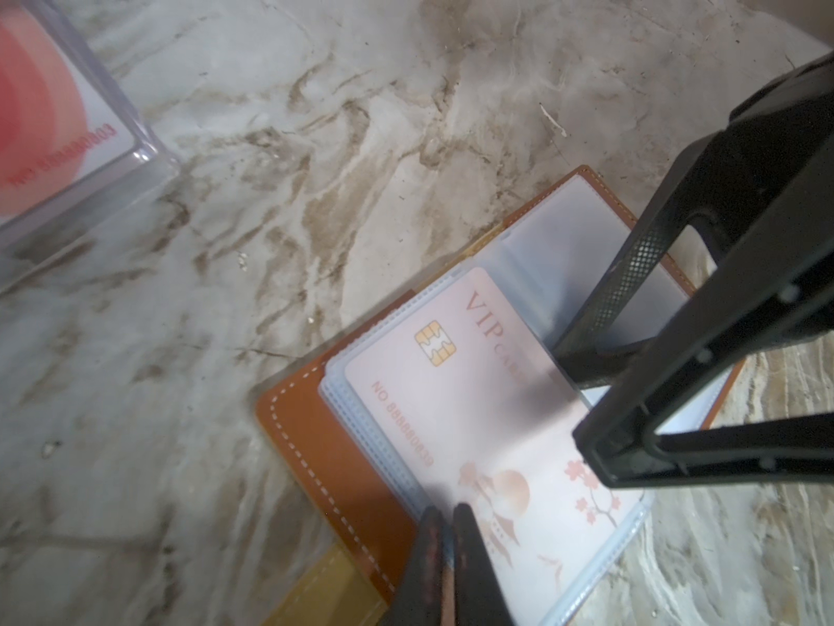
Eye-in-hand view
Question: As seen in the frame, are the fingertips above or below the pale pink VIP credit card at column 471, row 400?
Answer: below

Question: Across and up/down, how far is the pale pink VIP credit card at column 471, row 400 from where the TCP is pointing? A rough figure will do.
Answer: right by 0.01 m, up by 0.02 m

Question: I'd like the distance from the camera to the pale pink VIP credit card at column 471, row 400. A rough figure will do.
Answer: 0.11 m

